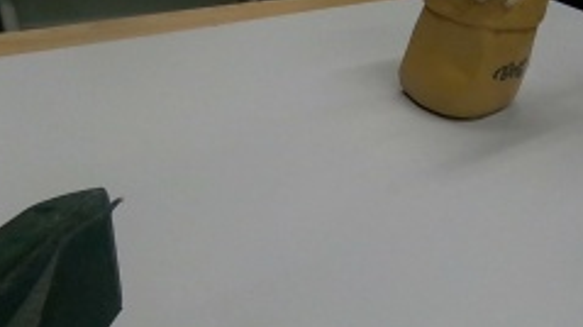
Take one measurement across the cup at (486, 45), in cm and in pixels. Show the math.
True size ≈ 7.2 cm
Opposite edges: (418, 22), (528, 60)
Apparent size = sqrt((528 - 418)^2 + (60 - 22)^2) = 116 px
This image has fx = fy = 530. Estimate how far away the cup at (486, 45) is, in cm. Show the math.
Distance = focal length * true size / apparent size = 530 * 7.2 / 116 = 32.9 cm
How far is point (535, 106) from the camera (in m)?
0.368
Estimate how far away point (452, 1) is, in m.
0.303
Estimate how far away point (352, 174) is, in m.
0.278
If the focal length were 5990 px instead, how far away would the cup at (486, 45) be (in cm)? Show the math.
Distance = focal length * true size / apparent size = 5990 * 7.2 / 116 = 371.8 cm
